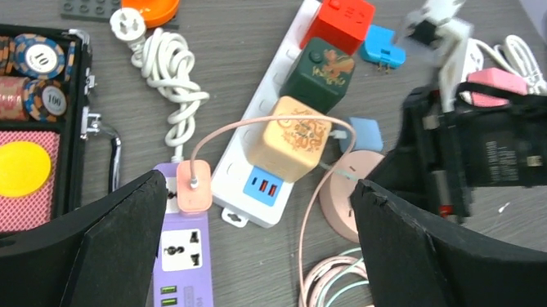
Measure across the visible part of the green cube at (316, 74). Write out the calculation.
True span: about 5.9 cm
Opposite edges: (293, 63), (347, 89)
Apparent span = sqrt((347 - 293)^2 + (89 - 63)^2) = 60 px
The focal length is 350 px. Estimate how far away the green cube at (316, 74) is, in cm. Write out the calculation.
Depth = focal length * true span / apparent span = 350 * 5.9 / 60 = 34.4 cm
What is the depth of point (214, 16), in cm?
45.1
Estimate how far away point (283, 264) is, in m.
0.359
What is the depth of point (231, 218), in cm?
35.8
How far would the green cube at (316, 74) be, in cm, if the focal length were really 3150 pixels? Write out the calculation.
Depth = focal length * true span / apparent span = 3150 * 5.9 / 60 = 309.8 cm
